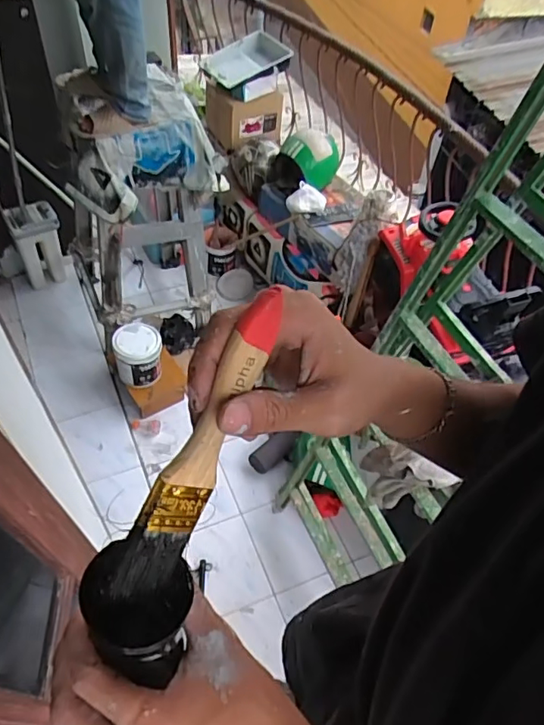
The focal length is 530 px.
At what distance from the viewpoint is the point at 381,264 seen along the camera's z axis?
2038mm

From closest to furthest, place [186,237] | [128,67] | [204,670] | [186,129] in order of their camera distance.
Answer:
[204,670], [128,67], [186,129], [186,237]

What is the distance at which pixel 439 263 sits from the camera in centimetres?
99.7

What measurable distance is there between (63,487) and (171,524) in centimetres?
176.6

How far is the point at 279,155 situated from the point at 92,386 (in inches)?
49.47

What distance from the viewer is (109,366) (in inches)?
90.19

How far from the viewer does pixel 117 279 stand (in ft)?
6.983

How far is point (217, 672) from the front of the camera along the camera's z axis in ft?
0.973

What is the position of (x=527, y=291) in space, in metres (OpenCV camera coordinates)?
(0.706, -0.197, 1.507)

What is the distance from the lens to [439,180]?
189.8 cm

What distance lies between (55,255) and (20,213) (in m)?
0.246

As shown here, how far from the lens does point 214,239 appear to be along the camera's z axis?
2.681 m

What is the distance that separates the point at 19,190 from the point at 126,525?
59.53 inches

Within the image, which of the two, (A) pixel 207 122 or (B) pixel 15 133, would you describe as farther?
(A) pixel 207 122

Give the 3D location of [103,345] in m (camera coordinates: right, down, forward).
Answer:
(-0.769, -0.079, 2.396)

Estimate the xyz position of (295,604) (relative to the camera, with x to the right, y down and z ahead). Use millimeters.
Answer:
(79, 819, 1820)

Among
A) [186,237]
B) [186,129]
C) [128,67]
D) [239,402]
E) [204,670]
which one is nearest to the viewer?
[239,402]

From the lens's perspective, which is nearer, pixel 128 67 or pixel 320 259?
pixel 128 67

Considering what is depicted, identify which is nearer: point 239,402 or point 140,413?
point 239,402

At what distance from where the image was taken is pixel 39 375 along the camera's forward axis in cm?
213.2

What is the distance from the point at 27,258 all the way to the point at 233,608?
5.855 feet

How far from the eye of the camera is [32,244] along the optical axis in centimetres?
238.9

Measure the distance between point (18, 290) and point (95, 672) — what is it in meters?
2.477
